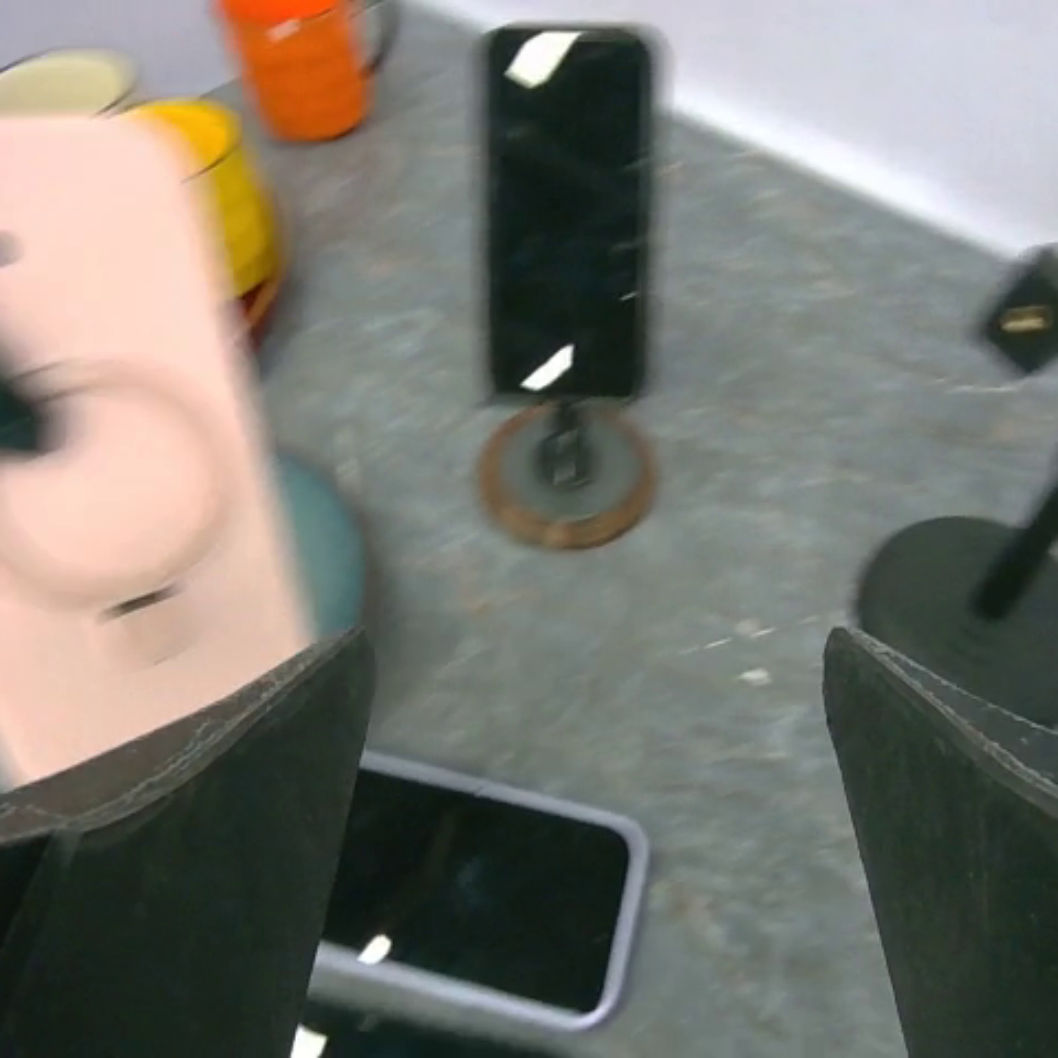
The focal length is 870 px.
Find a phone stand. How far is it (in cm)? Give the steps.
Pixel: (565, 468)
Edges: (479, 474), (653, 474)
Apparent size = 653 - 479 = 174 px
True size ≈ 8.9 cm
Distance from the camera = focal length · true size / apparent size = 870 · 8.9 / 174 = 44.5 cm
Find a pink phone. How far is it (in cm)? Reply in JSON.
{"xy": [106, 585], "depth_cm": 19.8}
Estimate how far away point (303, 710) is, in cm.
11.5
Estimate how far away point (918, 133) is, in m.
0.57
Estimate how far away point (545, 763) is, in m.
0.36
